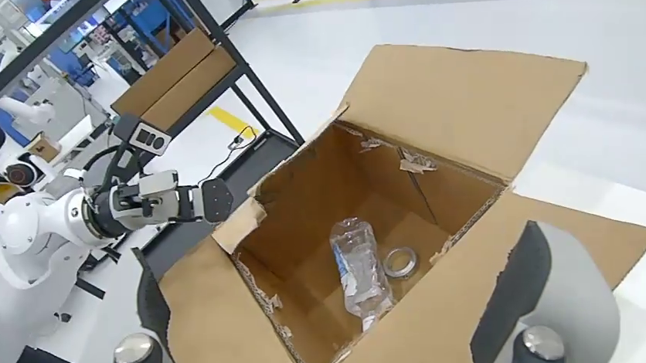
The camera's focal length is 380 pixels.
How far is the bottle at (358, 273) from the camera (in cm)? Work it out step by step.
Physical size ≈ 5.7 cm
Opposite edges: (340, 279), (381, 266)
Apparent size = sqrt((381 - 340)^2 + (279 - 266)^2) = 43 px
Distance = focal length * physical size / apparent size = 380 * 5.7 / 43 = 50.4 cm
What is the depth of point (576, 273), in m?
0.082
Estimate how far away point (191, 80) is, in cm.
96.9
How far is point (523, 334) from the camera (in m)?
0.075
